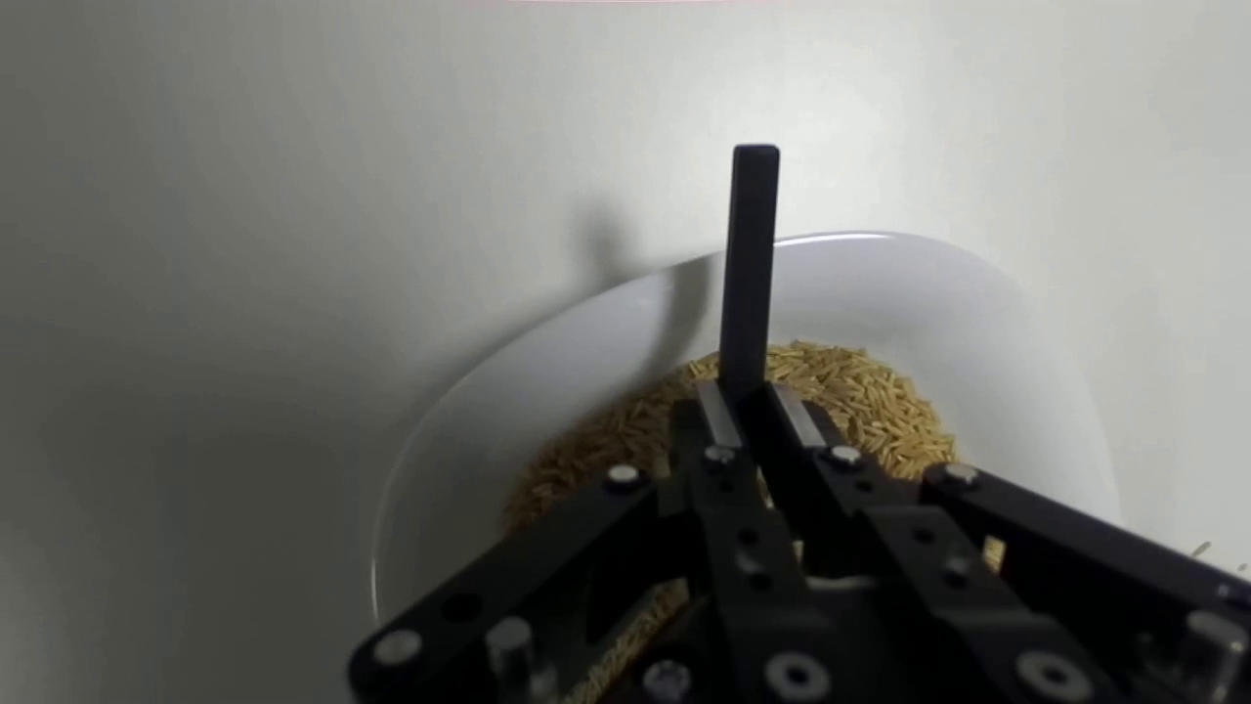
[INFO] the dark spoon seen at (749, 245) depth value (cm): 15.5
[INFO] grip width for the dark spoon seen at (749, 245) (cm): 1.0
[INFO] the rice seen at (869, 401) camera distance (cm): 21.7
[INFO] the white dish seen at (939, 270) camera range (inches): 8.0
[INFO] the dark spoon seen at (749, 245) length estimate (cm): 5.7
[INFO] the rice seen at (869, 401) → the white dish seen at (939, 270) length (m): 0.044
